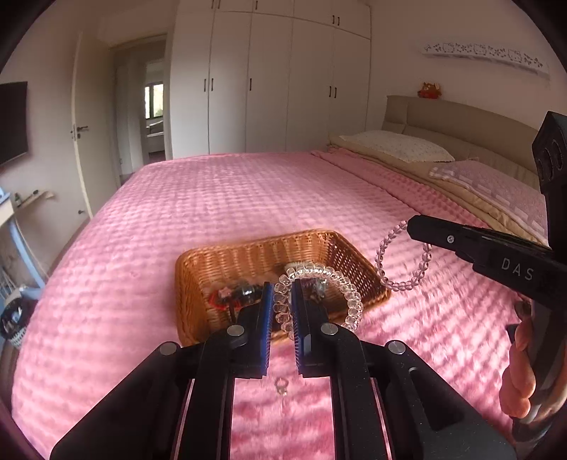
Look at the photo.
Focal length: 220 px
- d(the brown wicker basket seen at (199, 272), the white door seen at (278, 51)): 84.4 in
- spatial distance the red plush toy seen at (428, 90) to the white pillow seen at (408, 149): 34.1 in
